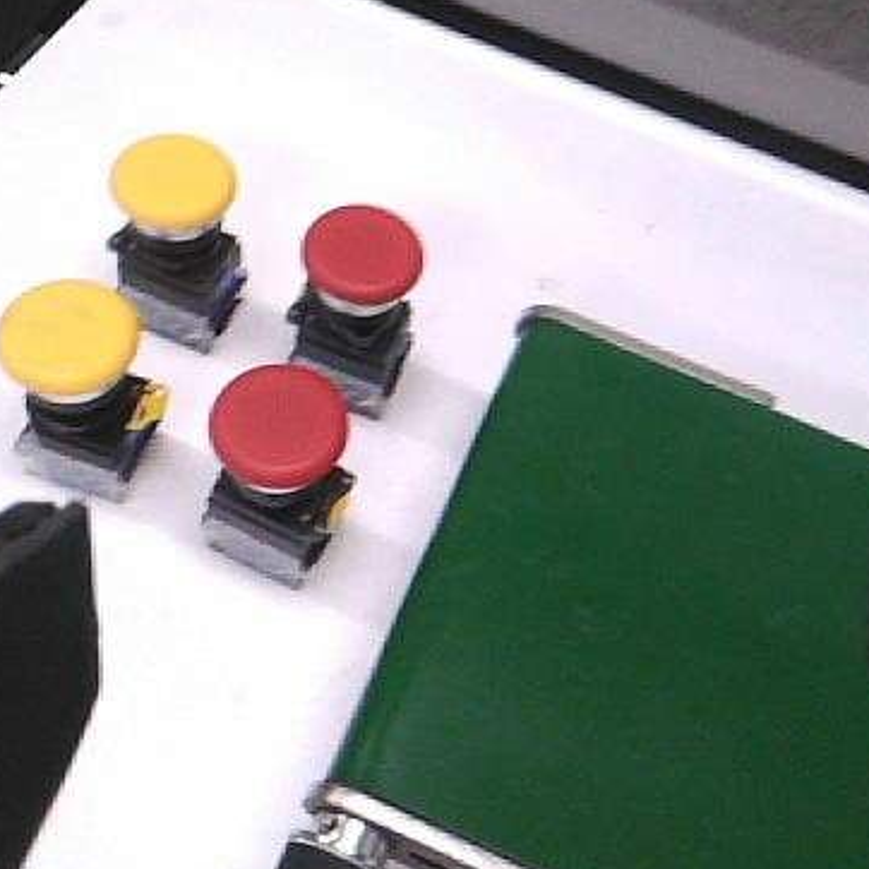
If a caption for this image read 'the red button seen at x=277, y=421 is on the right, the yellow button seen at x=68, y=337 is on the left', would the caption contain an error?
no
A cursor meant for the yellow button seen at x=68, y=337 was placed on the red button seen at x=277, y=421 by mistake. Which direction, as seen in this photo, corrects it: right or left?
left
